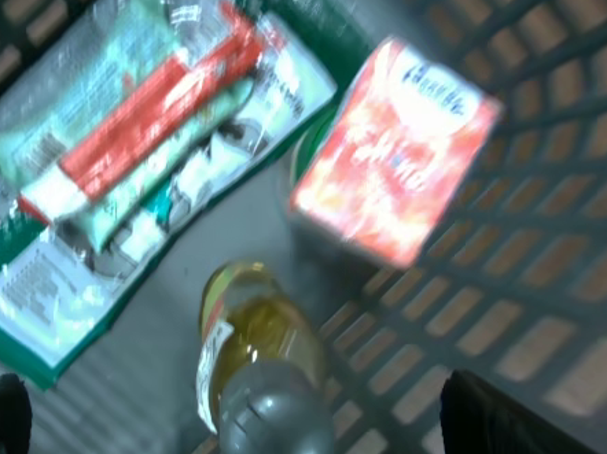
Shift the hand to face the bottle: how much over and up or down (millimetres)? Roughly is fine. Answer: right 5 mm, then down 20 mm
Robot, how far forward along the gripper's pointing direction is the bottle from your fingertips (millimetres)? Roughly is fine. Answer: 16 mm
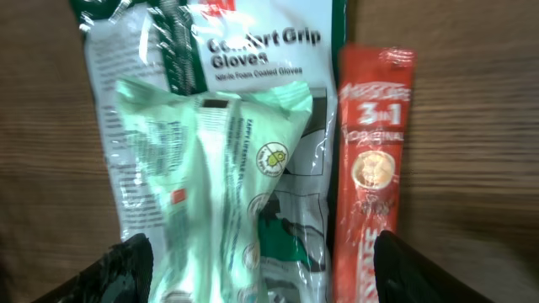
Shift the hand to face the thin red coffee sachet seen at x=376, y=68: how much over and up or down (millimetres)? Roughly is fine. Answer: right 45 mm, then up 54 mm
Robot, how far forward along the gripper's pointing direction is the thin red coffee sachet from your fingertips (millimetres)? Roughly is fine. Answer: 46 mm
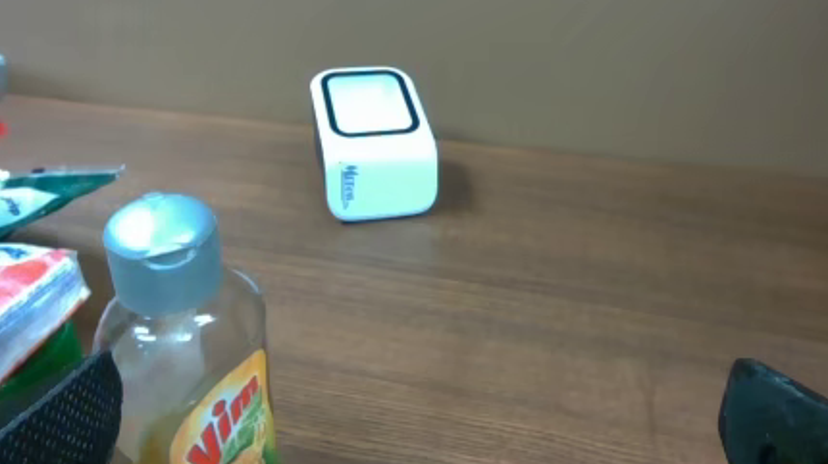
Robot, how far forward along the gripper's pointing direction is the bottle from your fingertips (millimetres)? Roughly is fine. Answer: 76 mm
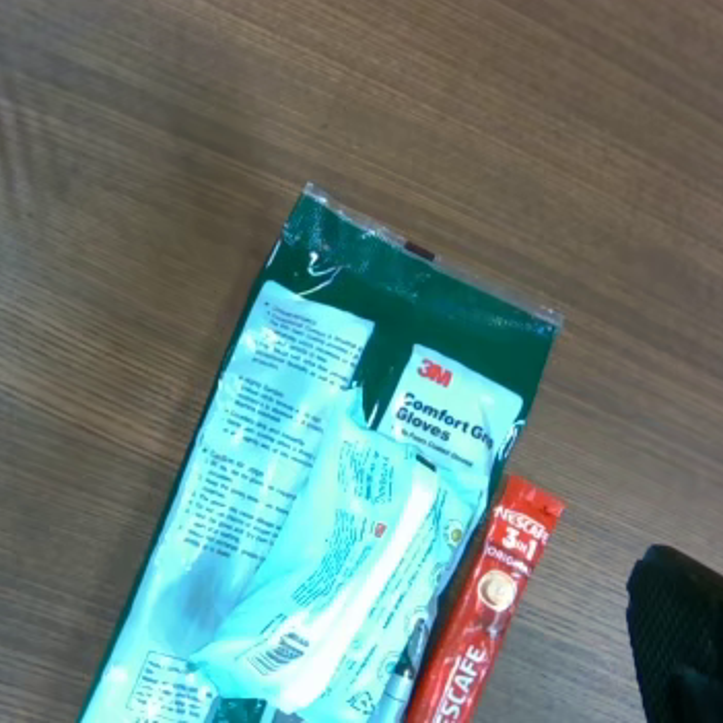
Robot, how far forward along the gripper's pointing direction is the red Nescafe stick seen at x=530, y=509 from your fingertips (millimetres)? Roughly is fine. Answer: 172 mm
